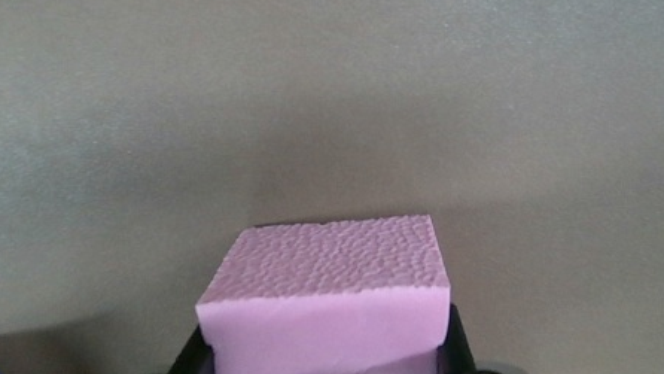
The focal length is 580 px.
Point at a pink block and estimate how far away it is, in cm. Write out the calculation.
Position in the image: (325, 316)
Opposite edges: (213, 346), (436, 346)
Size in the image = 436 - 213 = 223 px
Real size ~ 5.2 cm
Depth = focal length * real size / size in the image = 580 * 5.2 / 223 = 13.5 cm
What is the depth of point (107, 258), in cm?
19.0
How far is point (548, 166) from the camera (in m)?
0.19
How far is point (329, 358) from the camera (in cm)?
13.3
